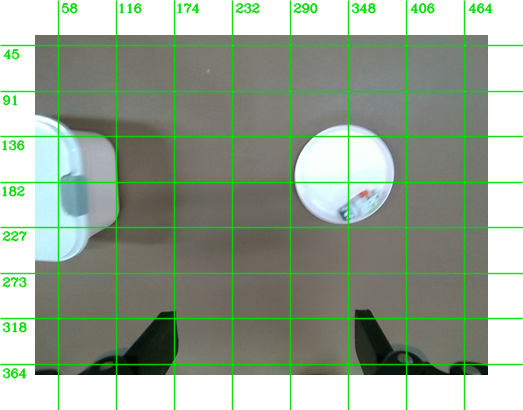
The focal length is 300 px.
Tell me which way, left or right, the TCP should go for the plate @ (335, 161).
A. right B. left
A. right
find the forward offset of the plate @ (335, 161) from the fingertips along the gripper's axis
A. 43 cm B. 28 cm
A. 43 cm
